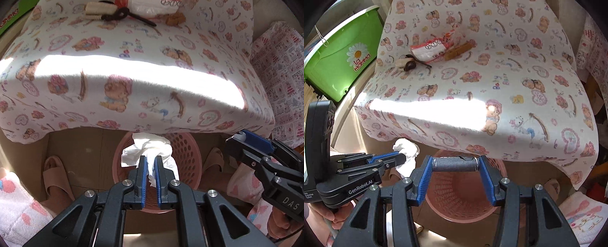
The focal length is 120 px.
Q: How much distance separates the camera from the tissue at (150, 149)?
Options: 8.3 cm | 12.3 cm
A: 12.3 cm
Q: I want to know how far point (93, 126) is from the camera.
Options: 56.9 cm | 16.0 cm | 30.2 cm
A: 16.0 cm
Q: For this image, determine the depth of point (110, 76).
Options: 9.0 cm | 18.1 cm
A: 9.0 cm
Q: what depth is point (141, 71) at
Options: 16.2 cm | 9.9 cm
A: 9.9 cm
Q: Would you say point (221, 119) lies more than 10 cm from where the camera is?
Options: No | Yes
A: Yes
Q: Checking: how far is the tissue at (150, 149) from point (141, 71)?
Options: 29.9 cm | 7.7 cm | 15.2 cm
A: 7.7 cm
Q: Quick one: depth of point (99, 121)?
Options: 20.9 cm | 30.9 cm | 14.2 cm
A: 14.2 cm
